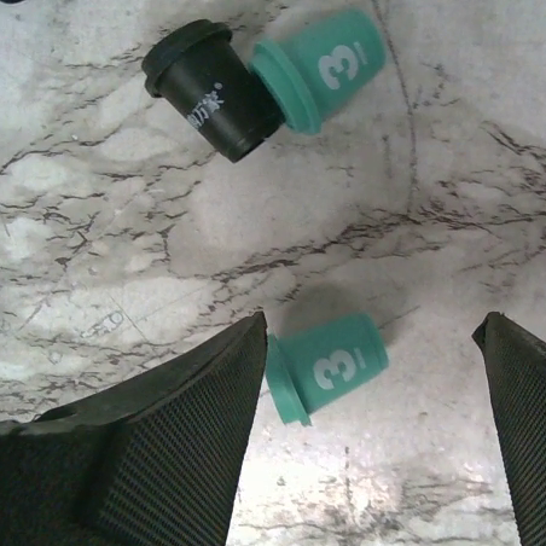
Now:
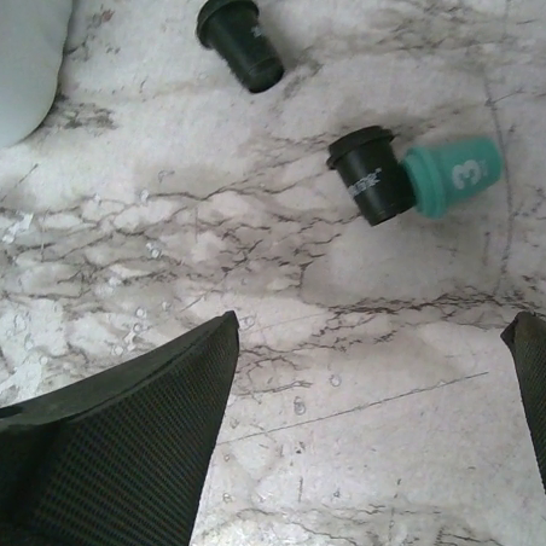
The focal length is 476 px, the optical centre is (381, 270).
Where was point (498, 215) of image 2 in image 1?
[393, 111]
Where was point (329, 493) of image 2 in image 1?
[271, 484]
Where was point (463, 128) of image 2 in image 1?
[324, 1]
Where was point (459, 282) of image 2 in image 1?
[364, 206]
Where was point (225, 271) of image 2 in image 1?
[62, 263]
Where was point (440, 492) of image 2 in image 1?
[395, 447]
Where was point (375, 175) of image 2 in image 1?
[215, 94]
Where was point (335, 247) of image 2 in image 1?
[197, 198]
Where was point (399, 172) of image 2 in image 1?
[251, 81]
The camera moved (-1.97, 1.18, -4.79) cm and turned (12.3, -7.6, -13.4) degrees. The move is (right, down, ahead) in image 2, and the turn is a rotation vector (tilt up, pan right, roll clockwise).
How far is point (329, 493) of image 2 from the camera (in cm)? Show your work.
Same point in image 1: (271, 484)
Lens distortion: small
Without the rotation = (271, 484) rotated by (-12.3, 7.6, 13.4) degrees = (263, 583)
Parallax in y = 583 - 493 = 90 px
Pixels from centre = 583 - 270 = 313 px
Depth = (focal length * move down - pixels from centre * move ahead) / parallax = (476 * 1.18 - 313 * (-4.79)) / 90 = (561.68 - (-1499.27)) / 90 = 2060.95 / 90 = 22.9 cm
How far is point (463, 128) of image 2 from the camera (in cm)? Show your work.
Same point in image 1: (324, 1)
Lens distortion: small
Without the rotation = (324, 1) rotated by (-12.3, 7.6, 13.4) degrees = (436, 124)
Parallax in x = 436 - 463 = -27 px
Pixels from centre = 436 - 381 = 55 px
Depth = (focal length * move right - pixels from centre * move ahead) / parallax = (476 * (-1.97) - 55 * (-4.79)) / (-27) = (-937.72 - (-263.45)) / (-27) = -674.27 / (-27) = 25.0 cm
